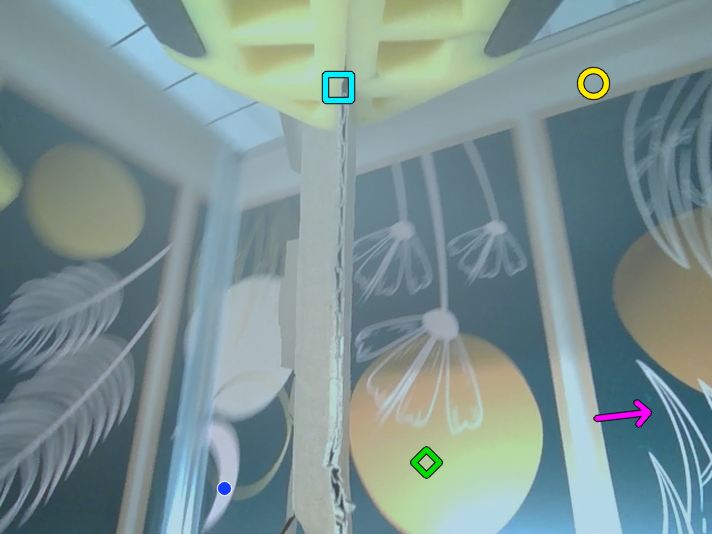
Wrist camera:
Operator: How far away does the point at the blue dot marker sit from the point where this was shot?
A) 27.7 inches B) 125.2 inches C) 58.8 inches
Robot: A
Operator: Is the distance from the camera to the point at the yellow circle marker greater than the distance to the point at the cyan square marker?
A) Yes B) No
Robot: A
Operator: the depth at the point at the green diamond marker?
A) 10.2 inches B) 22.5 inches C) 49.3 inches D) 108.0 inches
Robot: B
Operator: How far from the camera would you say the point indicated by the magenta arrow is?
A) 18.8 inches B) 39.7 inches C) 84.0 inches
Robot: A
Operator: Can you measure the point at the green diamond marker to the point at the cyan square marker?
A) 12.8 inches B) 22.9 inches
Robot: B
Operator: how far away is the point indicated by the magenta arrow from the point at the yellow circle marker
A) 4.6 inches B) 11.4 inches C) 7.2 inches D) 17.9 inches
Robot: D
